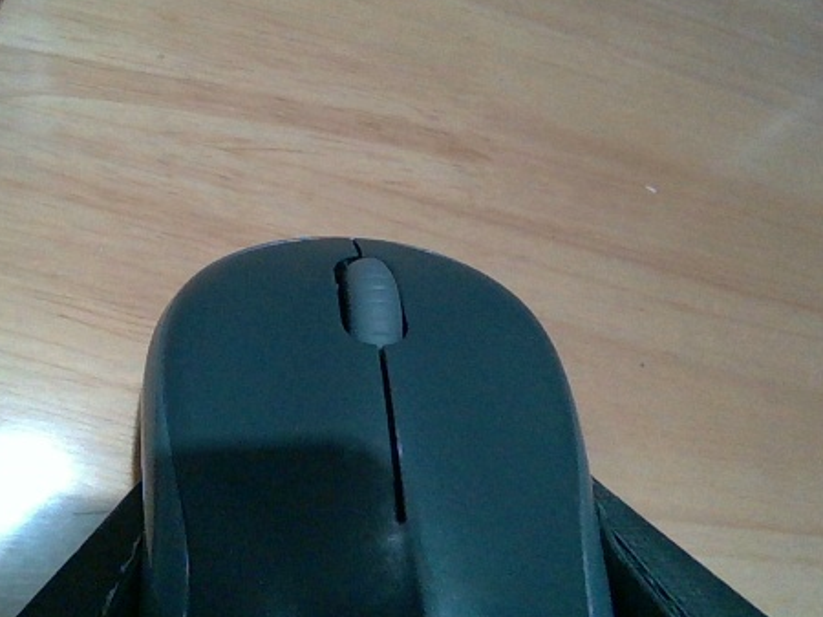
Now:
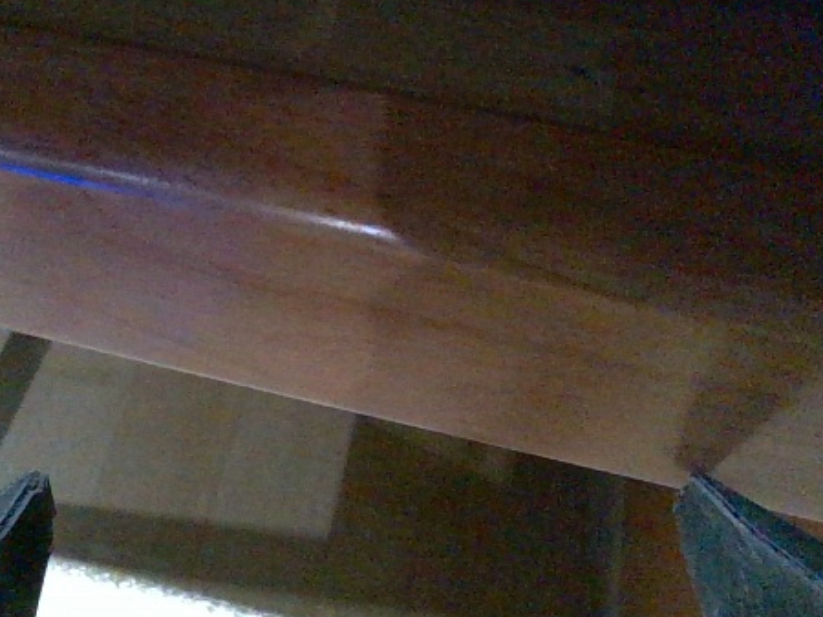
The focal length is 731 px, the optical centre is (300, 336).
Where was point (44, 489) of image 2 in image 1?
on the gripper
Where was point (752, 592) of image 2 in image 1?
on the gripper
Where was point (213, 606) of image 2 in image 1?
out of view
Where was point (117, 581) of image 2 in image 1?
out of view
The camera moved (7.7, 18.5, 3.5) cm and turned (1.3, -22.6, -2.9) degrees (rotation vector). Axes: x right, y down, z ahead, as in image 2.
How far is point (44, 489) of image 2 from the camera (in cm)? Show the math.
Match in image 1: it moves with the camera, so can't triangulate
Depth by eye ≈ 9.8 cm
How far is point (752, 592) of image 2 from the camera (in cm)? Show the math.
Match in image 1: it moves with the camera, so can't triangulate
Depth by eye ≈ 8.7 cm
